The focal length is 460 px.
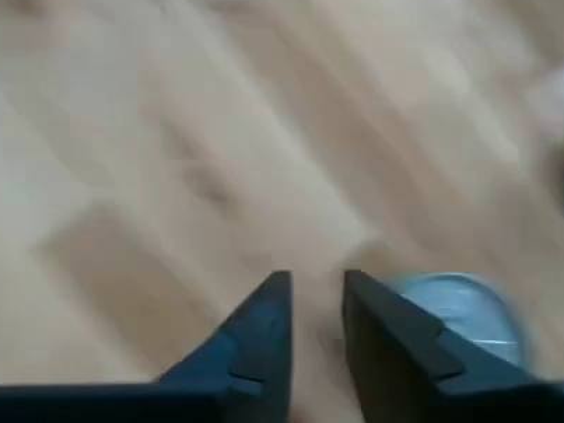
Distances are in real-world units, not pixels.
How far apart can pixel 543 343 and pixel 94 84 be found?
10.76 inches

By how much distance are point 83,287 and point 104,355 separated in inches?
1.31

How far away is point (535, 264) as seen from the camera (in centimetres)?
25.2

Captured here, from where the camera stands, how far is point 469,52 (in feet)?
0.829

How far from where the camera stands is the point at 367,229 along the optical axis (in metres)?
0.238

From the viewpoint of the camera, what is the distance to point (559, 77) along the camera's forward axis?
26.1cm

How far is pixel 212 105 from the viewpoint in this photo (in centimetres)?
22.8

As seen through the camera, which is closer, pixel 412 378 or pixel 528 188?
pixel 412 378

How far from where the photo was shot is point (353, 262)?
0.773 feet

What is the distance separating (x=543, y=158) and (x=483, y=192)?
0.043m

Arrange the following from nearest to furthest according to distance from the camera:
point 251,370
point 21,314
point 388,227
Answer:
1. point 251,370
2. point 21,314
3. point 388,227

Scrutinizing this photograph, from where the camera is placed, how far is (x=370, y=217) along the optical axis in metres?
0.238

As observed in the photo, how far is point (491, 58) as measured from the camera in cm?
25.5

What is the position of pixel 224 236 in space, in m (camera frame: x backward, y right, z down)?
(-0.226, -0.028, 0.012)

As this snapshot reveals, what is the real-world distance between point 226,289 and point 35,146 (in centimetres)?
11.3

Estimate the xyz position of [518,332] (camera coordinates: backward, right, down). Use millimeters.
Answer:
(-213, 111, 57)

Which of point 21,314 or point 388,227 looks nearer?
point 21,314

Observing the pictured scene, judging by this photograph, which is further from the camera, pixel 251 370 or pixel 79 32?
pixel 79 32

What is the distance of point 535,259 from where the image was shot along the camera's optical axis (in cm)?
25.2

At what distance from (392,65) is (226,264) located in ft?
0.452

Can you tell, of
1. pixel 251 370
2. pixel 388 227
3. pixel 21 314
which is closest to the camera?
pixel 251 370

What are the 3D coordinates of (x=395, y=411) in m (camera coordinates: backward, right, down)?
(-0.071, 0.018, 0.031)

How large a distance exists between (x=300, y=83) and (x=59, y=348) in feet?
0.572
